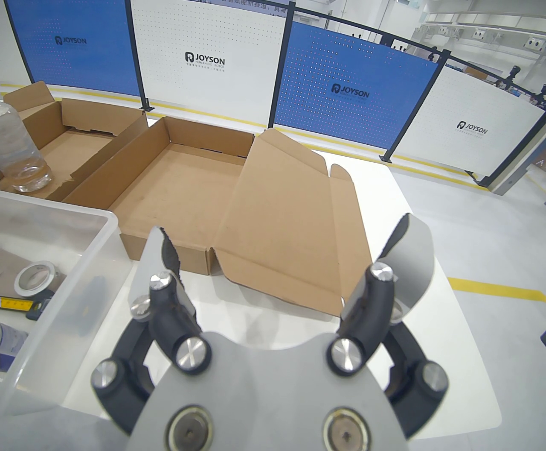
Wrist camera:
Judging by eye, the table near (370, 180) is 54.1 cm from the camera.
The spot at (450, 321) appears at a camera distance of 30.6 cm.
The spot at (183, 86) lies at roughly 219.0 cm from the camera.
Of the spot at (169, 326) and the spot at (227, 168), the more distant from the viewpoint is the spot at (227, 168).
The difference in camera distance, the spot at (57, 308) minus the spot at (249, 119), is -222.9 cm.
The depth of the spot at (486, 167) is 237.7 cm.
